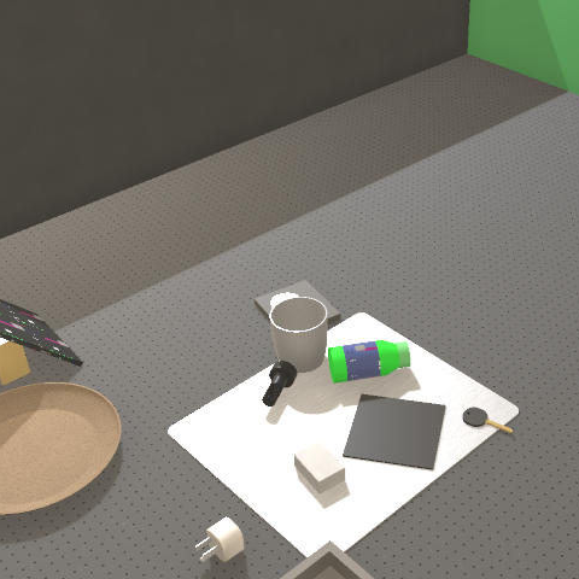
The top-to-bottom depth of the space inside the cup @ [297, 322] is 6.5 cm.
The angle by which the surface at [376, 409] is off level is 0 degrees.
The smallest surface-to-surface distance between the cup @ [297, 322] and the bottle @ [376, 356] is 0.6 cm.
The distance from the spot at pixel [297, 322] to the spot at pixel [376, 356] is 12.1 cm.
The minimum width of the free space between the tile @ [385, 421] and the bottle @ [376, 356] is 1.9 cm.
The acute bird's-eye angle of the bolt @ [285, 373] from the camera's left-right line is 70 degrees.
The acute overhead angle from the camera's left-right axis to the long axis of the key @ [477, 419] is 45 degrees.
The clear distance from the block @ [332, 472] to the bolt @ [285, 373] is 8.2 cm.
